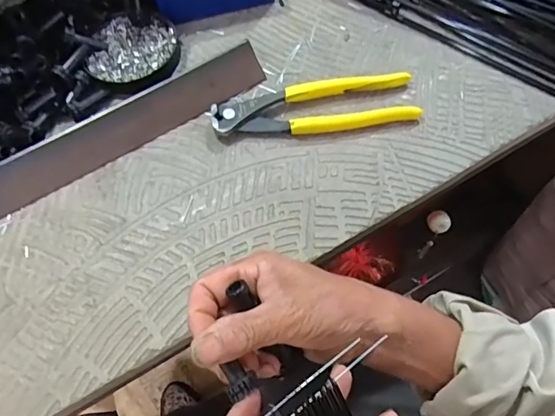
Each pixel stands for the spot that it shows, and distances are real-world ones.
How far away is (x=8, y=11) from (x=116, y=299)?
0.255 m

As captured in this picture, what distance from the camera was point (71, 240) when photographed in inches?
13.47

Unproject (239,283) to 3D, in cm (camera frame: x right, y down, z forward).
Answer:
(-2.1, 4.3, 25.9)

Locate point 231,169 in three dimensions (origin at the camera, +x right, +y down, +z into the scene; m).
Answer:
(-0.036, -0.030, 0.361)

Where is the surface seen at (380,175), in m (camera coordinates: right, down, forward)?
(0.079, -0.025, 0.351)

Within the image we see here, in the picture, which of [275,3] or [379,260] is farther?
[379,260]

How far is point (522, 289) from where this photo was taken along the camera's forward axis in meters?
0.961

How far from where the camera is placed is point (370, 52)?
410 millimetres

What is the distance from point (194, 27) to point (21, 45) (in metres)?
0.147

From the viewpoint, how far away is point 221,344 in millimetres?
230

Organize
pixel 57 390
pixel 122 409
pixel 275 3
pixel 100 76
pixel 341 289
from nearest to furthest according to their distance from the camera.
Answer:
pixel 341 289, pixel 57 390, pixel 100 76, pixel 275 3, pixel 122 409

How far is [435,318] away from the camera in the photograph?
0.276 meters

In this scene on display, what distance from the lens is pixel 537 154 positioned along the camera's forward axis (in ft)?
3.084

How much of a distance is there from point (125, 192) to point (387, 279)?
30.58 inches

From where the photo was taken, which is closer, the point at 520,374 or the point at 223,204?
the point at 520,374

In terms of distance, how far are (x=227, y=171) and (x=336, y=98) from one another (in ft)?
0.361

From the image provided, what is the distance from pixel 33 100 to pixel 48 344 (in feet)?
0.647

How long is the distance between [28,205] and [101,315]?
113mm

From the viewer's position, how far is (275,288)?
26.2 centimetres

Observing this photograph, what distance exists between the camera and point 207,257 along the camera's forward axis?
32.9 centimetres

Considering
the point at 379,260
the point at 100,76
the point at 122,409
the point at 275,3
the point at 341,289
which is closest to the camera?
the point at 341,289

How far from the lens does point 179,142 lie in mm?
377

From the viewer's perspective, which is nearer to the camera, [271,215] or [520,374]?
[520,374]
